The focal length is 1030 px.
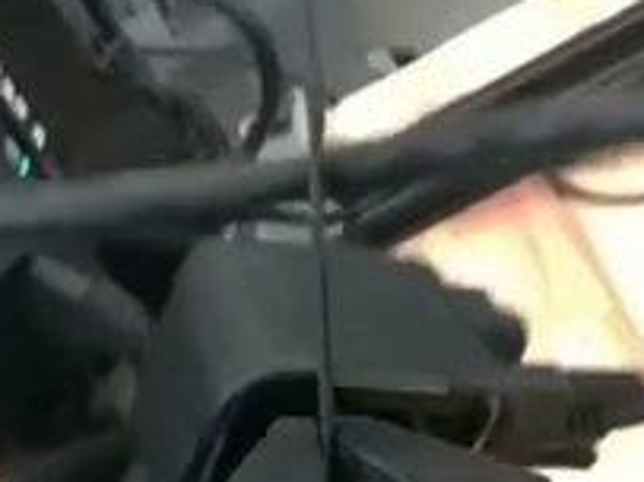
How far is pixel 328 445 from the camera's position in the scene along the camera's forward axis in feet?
0.31

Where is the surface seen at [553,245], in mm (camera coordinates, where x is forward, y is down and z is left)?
(498, 3, -108)

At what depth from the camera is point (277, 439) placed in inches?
3.79

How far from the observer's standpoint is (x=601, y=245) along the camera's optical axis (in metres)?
0.48

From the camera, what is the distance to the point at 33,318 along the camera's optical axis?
8.05 inches

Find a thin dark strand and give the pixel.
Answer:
[318,179]

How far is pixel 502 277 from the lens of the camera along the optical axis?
0.50 meters

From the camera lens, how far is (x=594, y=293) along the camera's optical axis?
0.46 meters

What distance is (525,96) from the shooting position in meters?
0.58

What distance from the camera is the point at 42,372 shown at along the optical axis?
20.8 centimetres
